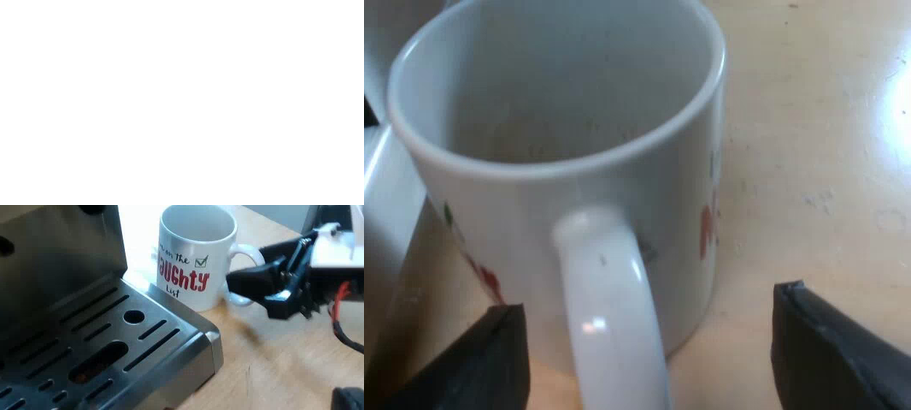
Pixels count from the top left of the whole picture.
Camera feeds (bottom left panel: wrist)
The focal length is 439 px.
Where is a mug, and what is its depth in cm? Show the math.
Pixel: (194, 251)
Endpoints: (157, 254), (262, 258)
Size in the image = √((262 − 157)² + (258 − 254)²) = 105 px
Real size ≈ 10.7 cm
Distance = focal length × real size / size in the image = 439 × 10.7 / 105 = 44.7 cm
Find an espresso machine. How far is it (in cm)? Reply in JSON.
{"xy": [42, 251], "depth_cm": 34.5}
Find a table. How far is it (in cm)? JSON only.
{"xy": [289, 397], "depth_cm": 41.9}
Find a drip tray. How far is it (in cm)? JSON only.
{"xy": [180, 342], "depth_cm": 37.2}
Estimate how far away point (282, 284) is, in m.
0.397
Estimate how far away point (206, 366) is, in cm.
39.1
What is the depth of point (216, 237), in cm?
47.9
